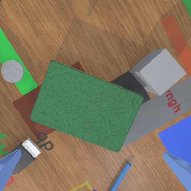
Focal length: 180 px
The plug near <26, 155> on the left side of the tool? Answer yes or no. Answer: Yes
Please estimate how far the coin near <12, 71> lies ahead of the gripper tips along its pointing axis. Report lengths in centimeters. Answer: Approximately 6.8 centimeters
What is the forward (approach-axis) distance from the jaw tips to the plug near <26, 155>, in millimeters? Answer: Approximately 59 millimeters
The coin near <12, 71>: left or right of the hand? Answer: Left
